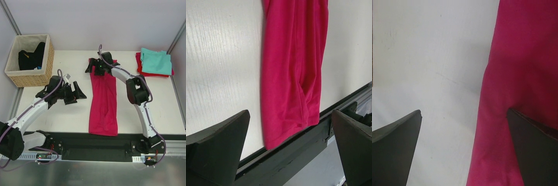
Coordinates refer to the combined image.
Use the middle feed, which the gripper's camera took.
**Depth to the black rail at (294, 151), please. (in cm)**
Somewhere near 41.1 cm.

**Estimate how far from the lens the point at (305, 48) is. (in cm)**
30.9 cm or so.

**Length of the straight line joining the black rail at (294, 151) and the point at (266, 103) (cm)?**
Around 20.0 cm.

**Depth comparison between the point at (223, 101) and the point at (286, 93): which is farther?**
The more distant is the point at (286, 93).

